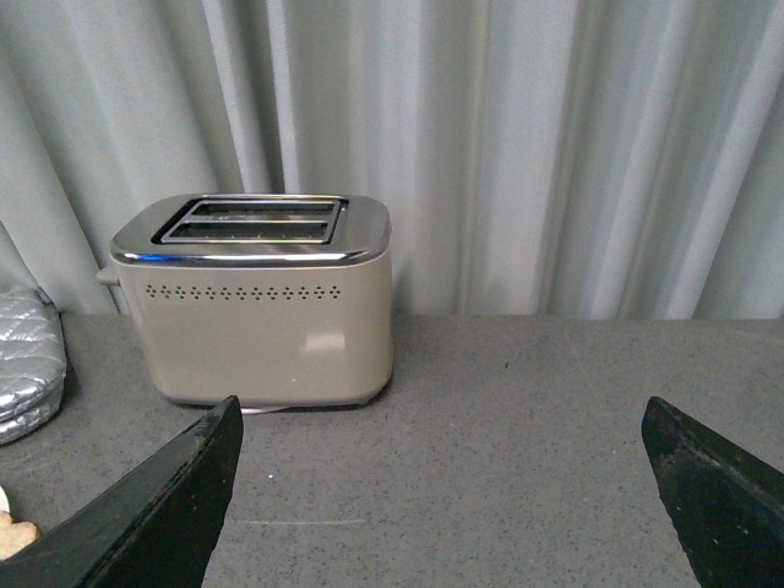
**For a 100mm opening, is the toaster narrow enough?**
no

**Range to the toaster?**
423mm

